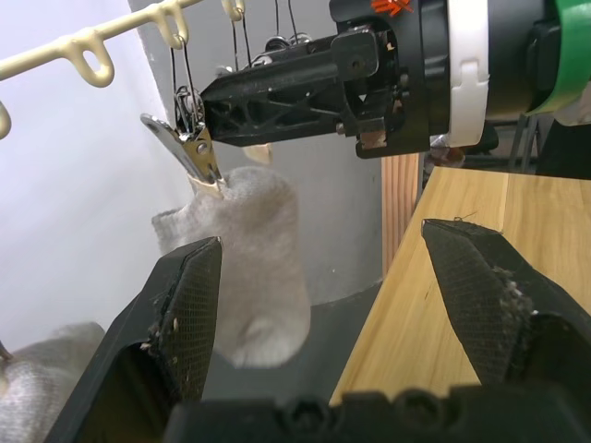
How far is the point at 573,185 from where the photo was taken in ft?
1.765

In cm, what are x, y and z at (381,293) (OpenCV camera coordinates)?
(9.5, 8.6, 42.8)

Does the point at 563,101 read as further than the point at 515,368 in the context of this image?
Yes

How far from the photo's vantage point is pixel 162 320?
0.216 ft

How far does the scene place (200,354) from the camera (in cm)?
8.1

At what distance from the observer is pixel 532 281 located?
68 mm

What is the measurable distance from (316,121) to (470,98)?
0.052 meters

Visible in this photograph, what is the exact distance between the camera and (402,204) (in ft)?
1.988

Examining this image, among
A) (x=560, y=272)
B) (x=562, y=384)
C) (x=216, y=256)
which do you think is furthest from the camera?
(x=560, y=272)

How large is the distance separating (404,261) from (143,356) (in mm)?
438

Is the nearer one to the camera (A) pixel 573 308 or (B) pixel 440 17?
(A) pixel 573 308

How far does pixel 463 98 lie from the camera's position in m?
0.120

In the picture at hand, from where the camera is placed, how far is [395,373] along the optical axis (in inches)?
13.30

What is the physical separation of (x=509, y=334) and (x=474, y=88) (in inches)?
3.26

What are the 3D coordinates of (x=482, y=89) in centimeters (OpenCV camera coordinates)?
(5.8, -4.1, 11.7)

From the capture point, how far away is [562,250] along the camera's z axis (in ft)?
1.404

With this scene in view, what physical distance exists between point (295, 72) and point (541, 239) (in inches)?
17.62

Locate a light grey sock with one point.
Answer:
(254, 259)
